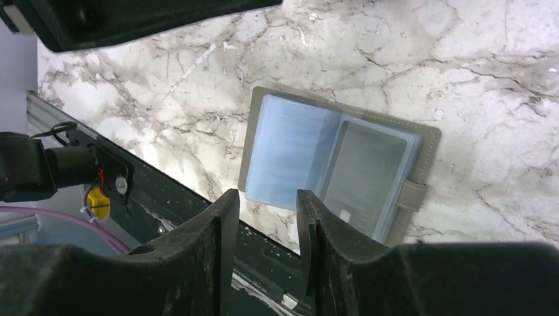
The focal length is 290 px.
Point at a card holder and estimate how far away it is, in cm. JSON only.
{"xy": [284, 167], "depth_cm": 24.9}
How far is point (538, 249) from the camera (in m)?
0.03
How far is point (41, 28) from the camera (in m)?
0.09
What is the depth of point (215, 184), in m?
0.33
